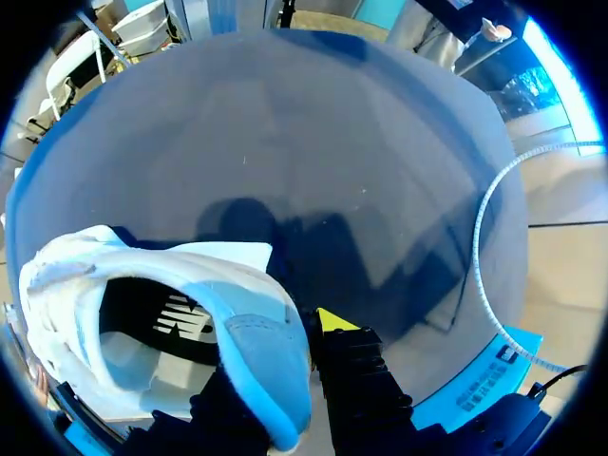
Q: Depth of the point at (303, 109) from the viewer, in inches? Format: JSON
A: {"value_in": 7.1}
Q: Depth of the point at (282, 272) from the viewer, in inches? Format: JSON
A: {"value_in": 6.8}
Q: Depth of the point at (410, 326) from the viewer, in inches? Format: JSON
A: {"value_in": 7.8}
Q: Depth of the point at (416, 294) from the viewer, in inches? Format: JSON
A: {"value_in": 7.9}
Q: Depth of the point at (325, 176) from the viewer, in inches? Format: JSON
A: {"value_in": 7.2}
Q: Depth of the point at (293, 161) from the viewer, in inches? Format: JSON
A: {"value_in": 7.0}
